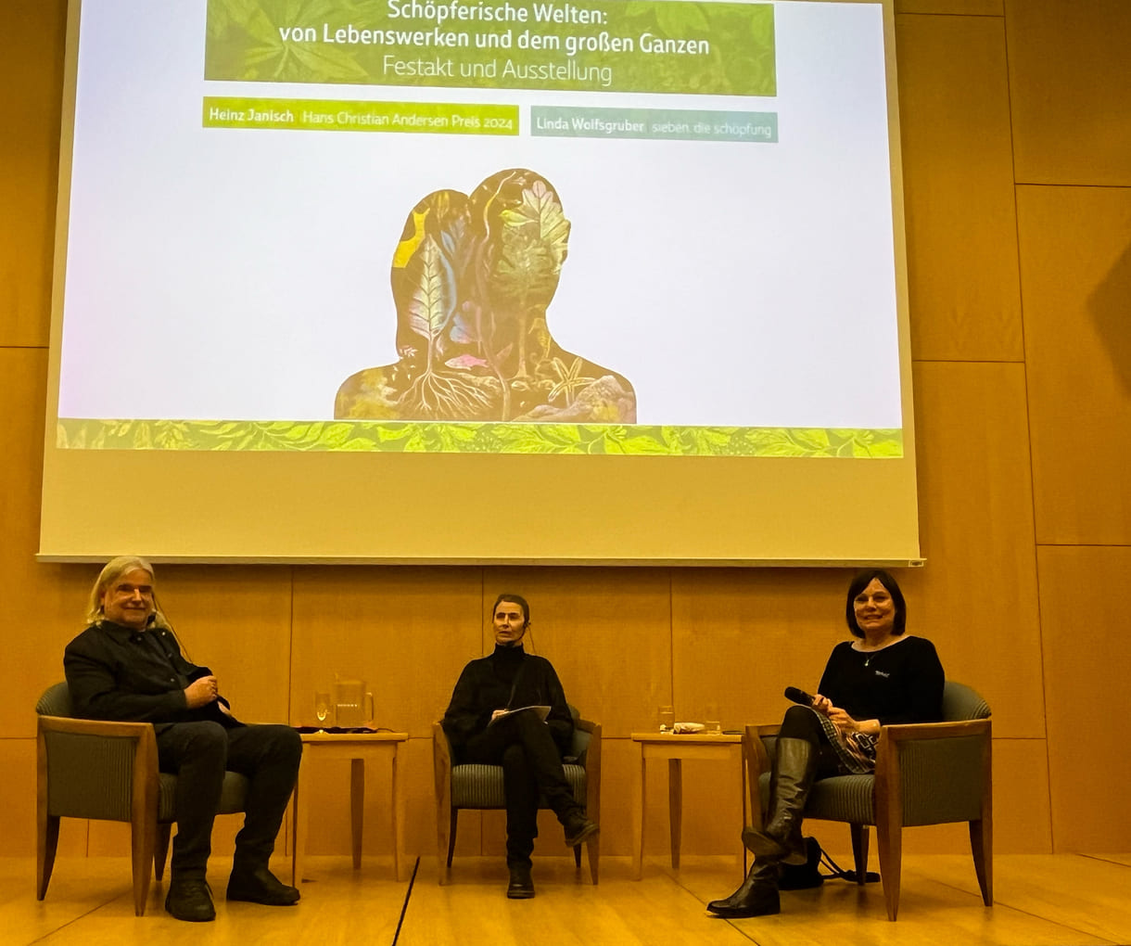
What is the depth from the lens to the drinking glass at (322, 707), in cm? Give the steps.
Opposite edges: (322, 692), (322, 727)
True span across the line of sight ≈ 12.3 cm
Span in pixels = 727 − 692 = 35 px
Focal length ≈ 1180 px
Depth = focal length × true span / span in pixels = 1180 × 12.3 / 35 = 414.7 cm
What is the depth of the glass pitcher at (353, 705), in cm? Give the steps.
Opposite edges: (353, 681), (353, 729)
True span across the line of sight ≈ 17.0 cm
Span in pixels = 729 − 681 = 48 px
Depth = focal length × true span / span in pixels = 1180 × 17.0 / 48 = 417.9 cm
